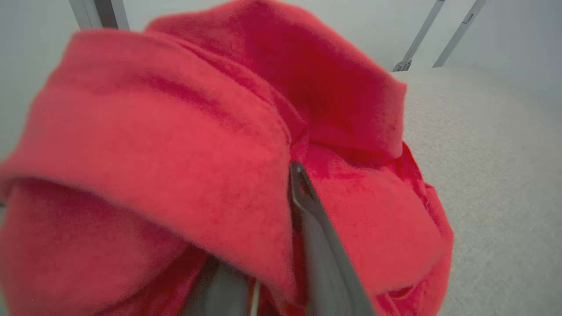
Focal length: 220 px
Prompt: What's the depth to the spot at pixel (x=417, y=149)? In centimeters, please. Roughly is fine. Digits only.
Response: 25

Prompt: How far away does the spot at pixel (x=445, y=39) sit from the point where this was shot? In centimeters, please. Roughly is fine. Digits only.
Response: 82

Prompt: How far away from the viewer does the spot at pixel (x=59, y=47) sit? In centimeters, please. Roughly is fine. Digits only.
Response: 34

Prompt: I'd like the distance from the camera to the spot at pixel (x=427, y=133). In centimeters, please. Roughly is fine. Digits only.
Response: 28

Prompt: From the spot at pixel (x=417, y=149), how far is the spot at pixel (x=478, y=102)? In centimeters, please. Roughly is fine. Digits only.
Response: 27

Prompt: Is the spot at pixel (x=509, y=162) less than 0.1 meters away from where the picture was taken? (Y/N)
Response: N

